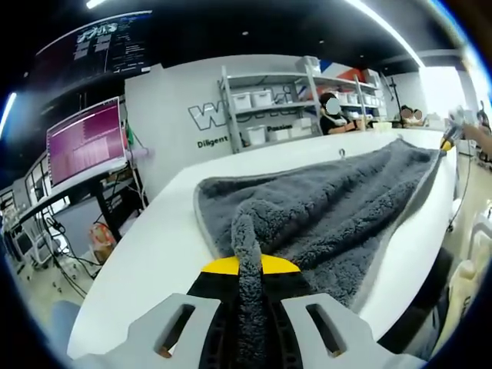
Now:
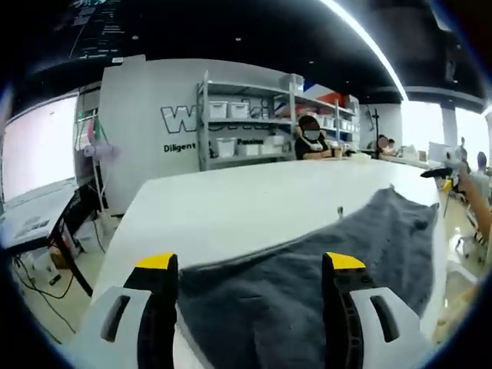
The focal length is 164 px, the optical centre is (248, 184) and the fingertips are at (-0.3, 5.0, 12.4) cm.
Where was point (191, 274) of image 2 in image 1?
[210, 182]
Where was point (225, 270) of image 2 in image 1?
[235, 184]
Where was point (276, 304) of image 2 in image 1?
[268, 196]
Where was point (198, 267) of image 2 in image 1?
[216, 178]
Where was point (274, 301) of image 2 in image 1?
[267, 195]
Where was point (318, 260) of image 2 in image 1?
[311, 177]
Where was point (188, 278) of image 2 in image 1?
[208, 185]
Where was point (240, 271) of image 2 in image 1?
[247, 186]
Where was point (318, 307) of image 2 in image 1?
[302, 198]
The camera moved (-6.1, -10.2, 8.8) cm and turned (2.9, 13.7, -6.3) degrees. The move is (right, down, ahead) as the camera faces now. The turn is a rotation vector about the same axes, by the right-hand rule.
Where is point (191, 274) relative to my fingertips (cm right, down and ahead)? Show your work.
In image 1: (210, 182)
Lens distortion: too large to triangulate
Depth by eye ≈ 16.1 cm
Right of the camera ≈ -6.7 cm
Down from the camera ≈ 10.5 cm
From the fingertips = (right, down, depth) − fingertips = (-6.7, 10.5, 16.1) − (-0.3, 5.0, 12.4) = (-6.4, 5.5, 3.7) cm
Between the fingers? no
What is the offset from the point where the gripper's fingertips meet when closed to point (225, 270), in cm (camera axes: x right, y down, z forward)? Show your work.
In image 1: (235, 184)
Lens distortion: too large to triangulate
Depth by eye ≈ 19.0 cm
Right of the camera ≈ -3.0 cm
Down from the camera ≈ 11.3 cm
From the fingertips = (right, down, depth) − fingertips = (-3.0, 11.3, 19.0) − (-0.3, 5.0, 12.4) = (-2.7, 6.3, 6.6) cm
Between the fingers? no
